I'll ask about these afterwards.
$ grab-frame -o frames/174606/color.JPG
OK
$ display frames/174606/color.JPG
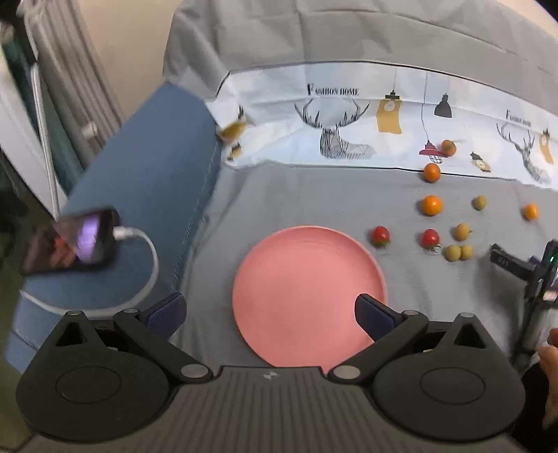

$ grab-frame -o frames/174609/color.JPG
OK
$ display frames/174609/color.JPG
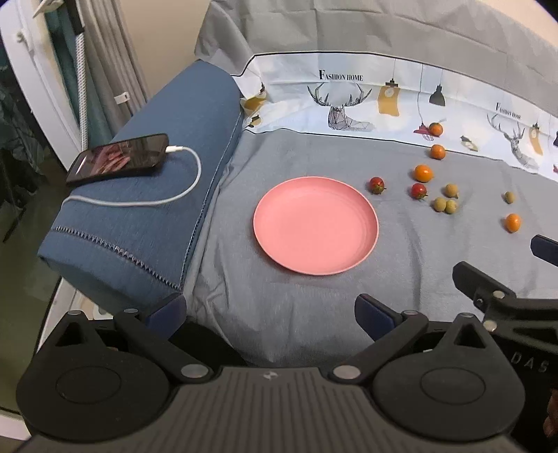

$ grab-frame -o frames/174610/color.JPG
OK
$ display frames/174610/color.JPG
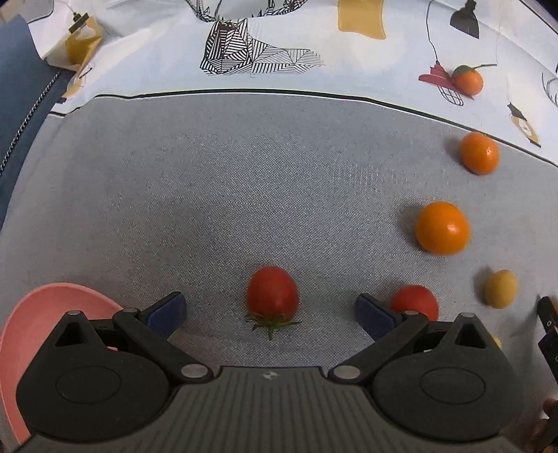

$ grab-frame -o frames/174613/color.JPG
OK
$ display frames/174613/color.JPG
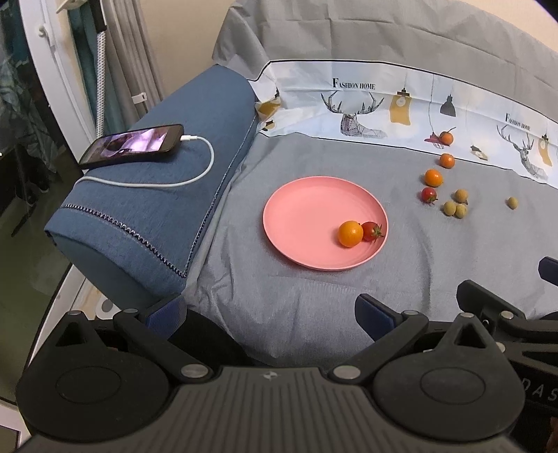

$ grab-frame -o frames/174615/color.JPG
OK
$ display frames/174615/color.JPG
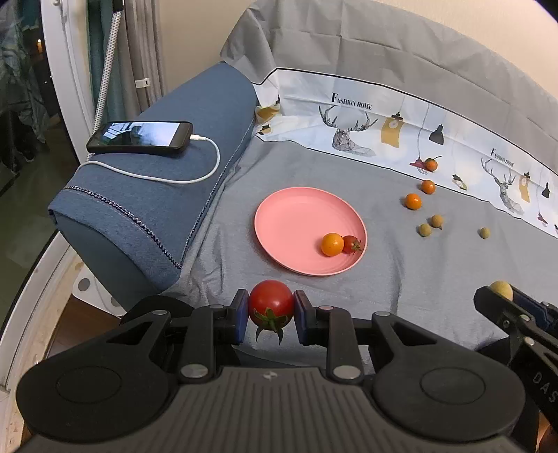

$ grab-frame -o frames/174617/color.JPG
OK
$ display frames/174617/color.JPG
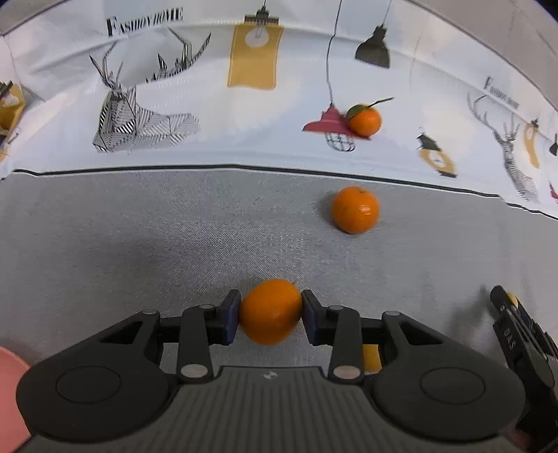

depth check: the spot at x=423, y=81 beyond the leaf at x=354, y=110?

yes

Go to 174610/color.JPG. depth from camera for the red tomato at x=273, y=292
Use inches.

approx. 5.4 inches

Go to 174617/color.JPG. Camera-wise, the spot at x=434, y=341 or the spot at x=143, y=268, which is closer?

the spot at x=434, y=341

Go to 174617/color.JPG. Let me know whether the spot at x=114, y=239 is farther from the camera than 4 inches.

yes

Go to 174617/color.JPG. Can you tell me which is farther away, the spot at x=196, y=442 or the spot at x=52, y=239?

the spot at x=52, y=239

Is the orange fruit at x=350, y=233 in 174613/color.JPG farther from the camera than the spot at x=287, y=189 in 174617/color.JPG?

yes

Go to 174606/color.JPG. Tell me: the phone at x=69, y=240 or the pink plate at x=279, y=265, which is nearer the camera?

the phone

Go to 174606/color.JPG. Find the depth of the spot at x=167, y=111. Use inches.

approx. 17.0 inches

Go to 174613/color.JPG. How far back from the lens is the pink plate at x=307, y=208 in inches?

approx. 17.2 inches

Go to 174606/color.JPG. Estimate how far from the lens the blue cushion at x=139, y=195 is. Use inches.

approx. 12.1 inches

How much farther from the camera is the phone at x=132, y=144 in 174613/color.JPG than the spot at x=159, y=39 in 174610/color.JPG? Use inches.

3.2 inches

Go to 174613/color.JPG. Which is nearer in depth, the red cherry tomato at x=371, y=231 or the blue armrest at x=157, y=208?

the blue armrest

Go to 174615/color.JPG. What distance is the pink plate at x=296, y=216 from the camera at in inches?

approx. 18.7 inches

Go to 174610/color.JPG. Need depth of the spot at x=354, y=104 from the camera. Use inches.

approx. 7.8 inches

